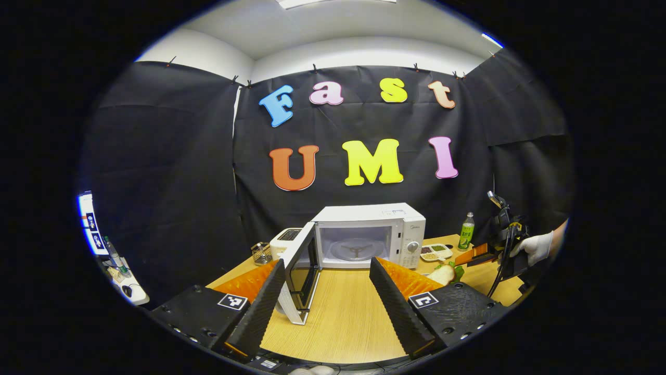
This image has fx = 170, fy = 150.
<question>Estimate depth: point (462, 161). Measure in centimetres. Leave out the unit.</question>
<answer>83.8</answer>
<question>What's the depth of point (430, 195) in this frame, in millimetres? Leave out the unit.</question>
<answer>905</answer>
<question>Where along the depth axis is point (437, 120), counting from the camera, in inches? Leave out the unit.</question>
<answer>34.3</answer>
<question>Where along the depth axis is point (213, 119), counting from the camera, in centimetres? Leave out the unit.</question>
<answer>81.9</answer>
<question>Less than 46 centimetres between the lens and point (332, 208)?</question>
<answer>no</answer>
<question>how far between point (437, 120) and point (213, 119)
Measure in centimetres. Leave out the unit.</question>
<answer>151.7</answer>
